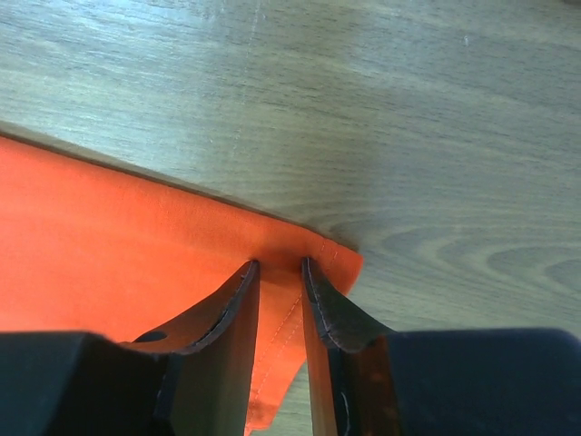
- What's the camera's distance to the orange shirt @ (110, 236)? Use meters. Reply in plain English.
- I'd estimate 0.147 m.
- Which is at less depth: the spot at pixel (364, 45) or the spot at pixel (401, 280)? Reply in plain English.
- That's the spot at pixel (364, 45).
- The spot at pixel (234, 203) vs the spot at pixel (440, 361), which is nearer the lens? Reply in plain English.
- The spot at pixel (440, 361) is closer to the camera.
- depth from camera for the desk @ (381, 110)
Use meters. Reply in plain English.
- Looks like 0.120 m.
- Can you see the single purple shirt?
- No.
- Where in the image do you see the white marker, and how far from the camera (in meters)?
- I can't answer that: there isn't a white marker in the photo.
